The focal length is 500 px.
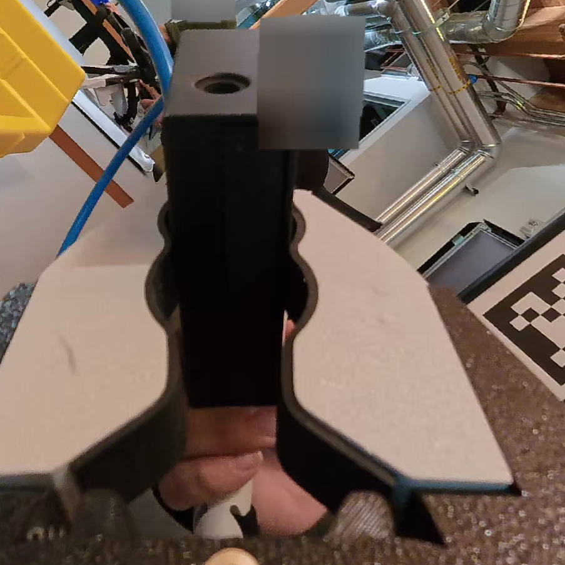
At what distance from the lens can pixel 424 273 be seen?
1.302 m

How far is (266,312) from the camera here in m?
0.117

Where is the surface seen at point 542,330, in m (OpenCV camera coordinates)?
(0.362, 0.059, 0.770)

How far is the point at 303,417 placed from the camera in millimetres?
73

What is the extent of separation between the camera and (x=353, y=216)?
137.7 centimetres

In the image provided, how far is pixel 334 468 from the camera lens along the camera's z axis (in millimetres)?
73

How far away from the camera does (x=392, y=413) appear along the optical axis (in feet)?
0.242

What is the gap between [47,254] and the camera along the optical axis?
1.142 feet

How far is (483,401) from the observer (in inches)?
3.02

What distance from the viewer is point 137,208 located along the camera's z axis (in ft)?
0.366
